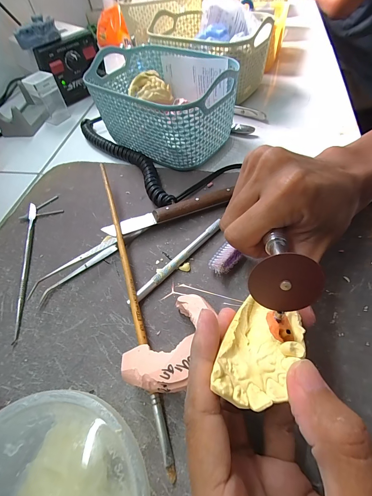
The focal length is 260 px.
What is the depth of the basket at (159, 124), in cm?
31.9
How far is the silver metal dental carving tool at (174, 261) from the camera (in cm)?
23.0
